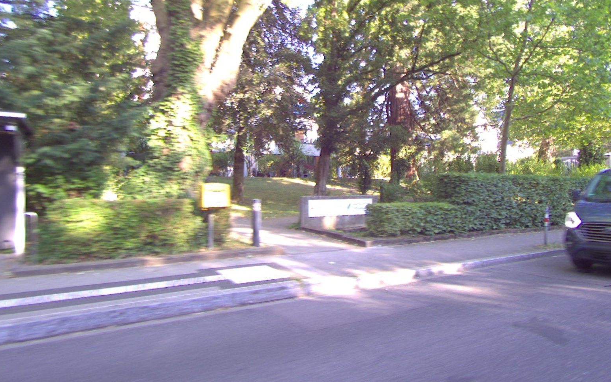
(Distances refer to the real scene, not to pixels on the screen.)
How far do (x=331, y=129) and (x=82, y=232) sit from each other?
13.2 m

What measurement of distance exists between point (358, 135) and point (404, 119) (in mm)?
7337

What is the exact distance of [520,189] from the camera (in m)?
12.4

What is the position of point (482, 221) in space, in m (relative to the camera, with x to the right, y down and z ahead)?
(5.22, 0.84, 11.65)

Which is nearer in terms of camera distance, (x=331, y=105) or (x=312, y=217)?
(x=312, y=217)

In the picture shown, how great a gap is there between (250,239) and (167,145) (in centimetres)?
267

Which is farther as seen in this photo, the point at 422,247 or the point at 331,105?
the point at 331,105

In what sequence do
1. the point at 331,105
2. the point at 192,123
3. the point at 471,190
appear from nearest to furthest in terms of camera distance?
the point at 192,123
the point at 471,190
the point at 331,105

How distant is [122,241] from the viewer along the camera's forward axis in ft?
22.8

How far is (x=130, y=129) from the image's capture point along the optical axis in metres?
7.93

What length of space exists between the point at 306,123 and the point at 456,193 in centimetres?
874

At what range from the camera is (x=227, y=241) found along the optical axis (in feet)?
27.4

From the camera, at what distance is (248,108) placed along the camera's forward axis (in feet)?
57.8

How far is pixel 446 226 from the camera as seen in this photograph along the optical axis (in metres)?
11.0

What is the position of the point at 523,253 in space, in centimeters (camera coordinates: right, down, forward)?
(498, 136, 909)

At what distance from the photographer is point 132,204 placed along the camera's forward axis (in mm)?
6934

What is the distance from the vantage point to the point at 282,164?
33865 millimetres

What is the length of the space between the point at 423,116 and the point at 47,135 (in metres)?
27.9

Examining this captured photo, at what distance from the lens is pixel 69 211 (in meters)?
6.36

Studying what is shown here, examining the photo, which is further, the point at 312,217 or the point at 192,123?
the point at 312,217

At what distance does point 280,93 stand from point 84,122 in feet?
31.7

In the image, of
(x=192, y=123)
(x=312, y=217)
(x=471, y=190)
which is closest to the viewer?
(x=192, y=123)

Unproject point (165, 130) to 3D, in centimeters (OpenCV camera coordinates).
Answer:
(-305, -125, 835)
